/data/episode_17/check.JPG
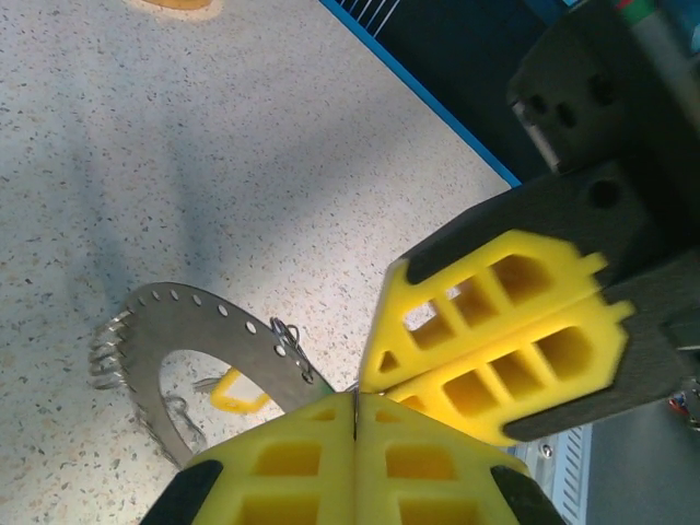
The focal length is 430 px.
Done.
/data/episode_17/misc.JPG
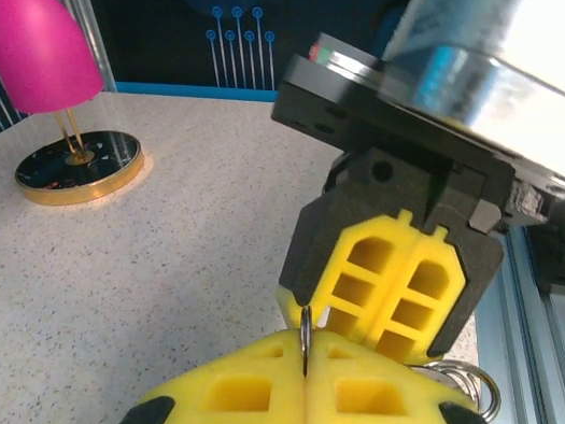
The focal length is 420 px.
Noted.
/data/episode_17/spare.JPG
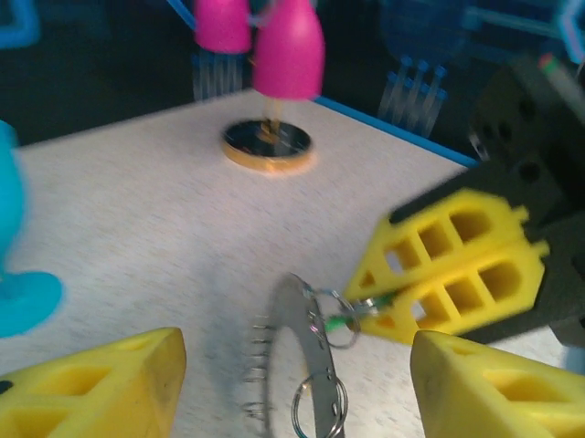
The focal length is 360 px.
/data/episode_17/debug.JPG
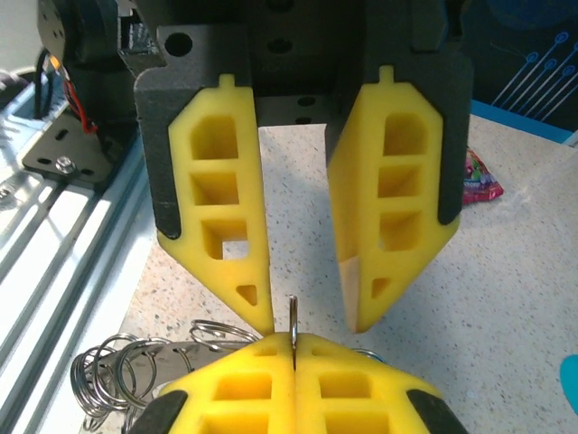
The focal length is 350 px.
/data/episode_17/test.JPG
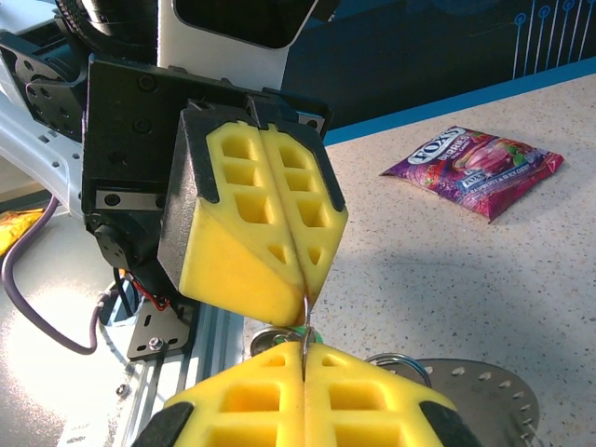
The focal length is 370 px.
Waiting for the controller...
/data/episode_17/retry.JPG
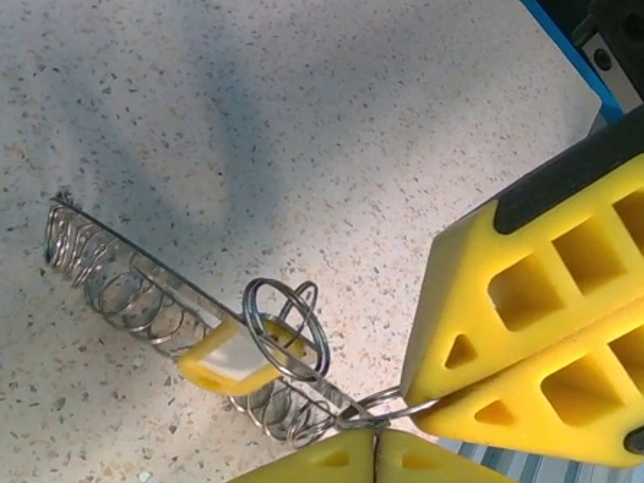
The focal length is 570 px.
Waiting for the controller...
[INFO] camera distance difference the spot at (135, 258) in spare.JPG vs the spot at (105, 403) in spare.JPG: 0.32 meters
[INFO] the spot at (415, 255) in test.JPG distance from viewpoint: 0.38 meters
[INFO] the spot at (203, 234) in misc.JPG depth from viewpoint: 0.45 meters
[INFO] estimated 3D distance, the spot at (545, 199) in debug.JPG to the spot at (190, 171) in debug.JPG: 0.57 meters
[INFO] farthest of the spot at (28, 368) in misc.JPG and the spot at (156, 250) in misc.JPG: the spot at (156, 250) in misc.JPG
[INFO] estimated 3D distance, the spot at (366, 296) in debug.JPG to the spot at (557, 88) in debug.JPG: 0.75 meters
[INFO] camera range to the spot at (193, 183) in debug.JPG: 0.08 meters
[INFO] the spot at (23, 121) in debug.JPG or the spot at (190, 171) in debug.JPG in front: the spot at (190, 171) in debug.JPG
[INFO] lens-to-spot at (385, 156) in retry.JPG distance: 0.35 meters
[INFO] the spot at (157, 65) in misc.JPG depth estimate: 0.81 meters
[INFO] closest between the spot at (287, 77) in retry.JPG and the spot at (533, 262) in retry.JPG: the spot at (533, 262) in retry.JPG
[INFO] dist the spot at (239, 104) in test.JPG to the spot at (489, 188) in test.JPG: 0.34 meters
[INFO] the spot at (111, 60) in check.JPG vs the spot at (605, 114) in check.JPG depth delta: 0.25 meters
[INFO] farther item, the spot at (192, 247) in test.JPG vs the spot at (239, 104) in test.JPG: the spot at (239, 104) in test.JPG
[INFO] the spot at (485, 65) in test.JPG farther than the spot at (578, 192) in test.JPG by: 0.23 meters
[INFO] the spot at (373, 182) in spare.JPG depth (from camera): 0.58 meters
